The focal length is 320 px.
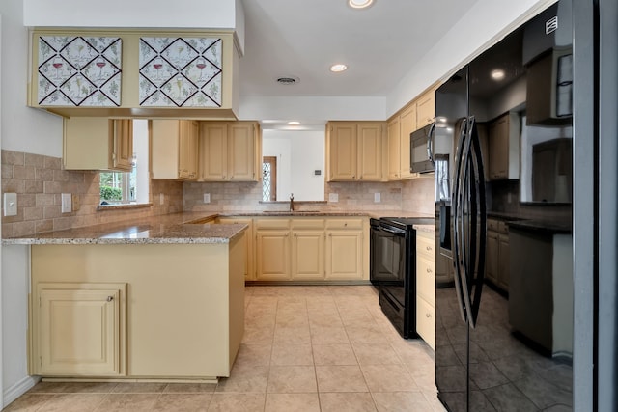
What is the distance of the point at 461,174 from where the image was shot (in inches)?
54.9

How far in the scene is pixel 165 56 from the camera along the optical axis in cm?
201

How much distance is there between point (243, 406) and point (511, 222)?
1599 mm

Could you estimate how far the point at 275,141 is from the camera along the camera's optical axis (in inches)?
181

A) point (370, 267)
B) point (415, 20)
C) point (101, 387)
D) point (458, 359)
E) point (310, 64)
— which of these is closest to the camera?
point (458, 359)

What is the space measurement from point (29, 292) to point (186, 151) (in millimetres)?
2210

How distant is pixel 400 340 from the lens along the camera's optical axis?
2582mm

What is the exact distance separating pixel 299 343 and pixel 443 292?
1303mm

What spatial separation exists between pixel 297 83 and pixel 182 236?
2548 mm

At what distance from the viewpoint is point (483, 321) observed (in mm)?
1312

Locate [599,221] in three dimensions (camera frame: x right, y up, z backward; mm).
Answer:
(805, -43, -898)

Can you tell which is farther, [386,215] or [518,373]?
[386,215]

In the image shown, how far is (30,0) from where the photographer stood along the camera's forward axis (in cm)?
192

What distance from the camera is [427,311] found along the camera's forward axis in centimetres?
237

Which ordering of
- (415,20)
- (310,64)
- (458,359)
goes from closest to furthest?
1. (458,359)
2. (415,20)
3. (310,64)

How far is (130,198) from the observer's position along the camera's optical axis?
3.29 metres

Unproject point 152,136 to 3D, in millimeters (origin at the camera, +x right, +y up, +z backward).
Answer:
(-1672, 741, -3451)

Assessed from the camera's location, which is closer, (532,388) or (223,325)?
(532,388)

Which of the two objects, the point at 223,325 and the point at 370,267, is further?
the point at 370,267

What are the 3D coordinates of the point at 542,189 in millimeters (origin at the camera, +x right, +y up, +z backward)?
(730, 51, -1014)

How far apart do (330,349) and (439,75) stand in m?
2.33

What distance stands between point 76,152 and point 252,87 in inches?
85.5

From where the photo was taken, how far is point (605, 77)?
2.94 feet
